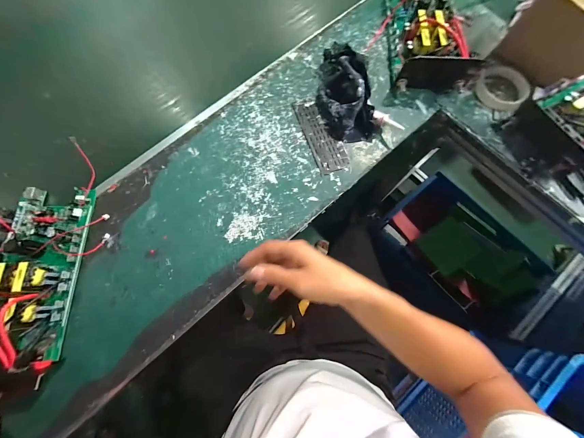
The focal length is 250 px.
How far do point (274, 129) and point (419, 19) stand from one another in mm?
343

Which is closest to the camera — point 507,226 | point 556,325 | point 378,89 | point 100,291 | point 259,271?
point 259,271

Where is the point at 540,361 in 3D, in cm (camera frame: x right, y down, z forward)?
(51.3, 29.5, 51.2)

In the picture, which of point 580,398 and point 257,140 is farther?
point 580,398

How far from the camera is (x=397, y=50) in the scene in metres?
0.473

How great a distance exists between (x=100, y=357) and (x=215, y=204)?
0.902 feet

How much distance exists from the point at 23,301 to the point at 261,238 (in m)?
0.336

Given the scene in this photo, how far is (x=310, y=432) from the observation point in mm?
301

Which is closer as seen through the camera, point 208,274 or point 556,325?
point 208,274

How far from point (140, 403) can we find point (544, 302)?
1.565 metres

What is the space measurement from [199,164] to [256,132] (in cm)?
11.8

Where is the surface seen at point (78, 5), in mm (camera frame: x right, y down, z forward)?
(-676, -676, 779)

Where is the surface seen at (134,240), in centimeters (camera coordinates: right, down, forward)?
(-25.7, 3.4, 40.0)

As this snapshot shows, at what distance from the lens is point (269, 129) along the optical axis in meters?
0.451

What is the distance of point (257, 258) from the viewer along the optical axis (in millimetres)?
323

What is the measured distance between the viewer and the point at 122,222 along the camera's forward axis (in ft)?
1.334

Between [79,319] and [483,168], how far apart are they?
0.745m

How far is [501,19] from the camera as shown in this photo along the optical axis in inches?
20.53

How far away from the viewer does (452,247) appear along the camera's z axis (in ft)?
3.098

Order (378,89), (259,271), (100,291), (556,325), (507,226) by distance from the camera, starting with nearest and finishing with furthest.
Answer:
1. (259,271)
2. (100,291)
3. (378,89)
4. (556,325)
5. (507,226)

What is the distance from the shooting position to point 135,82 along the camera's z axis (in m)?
0.969

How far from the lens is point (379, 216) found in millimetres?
1130

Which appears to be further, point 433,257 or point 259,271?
point 433,257
